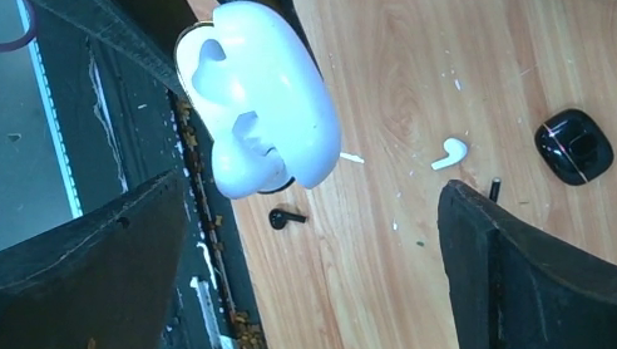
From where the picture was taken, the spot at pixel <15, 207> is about 54.6 cm away.
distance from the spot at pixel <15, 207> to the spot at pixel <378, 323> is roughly 36.8 cm
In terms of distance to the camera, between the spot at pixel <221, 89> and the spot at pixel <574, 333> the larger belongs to the spot at pixel <221, 89>.
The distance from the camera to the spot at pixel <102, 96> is 49.6 cm.
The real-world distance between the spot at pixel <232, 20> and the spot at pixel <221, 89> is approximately 2.7 cm.
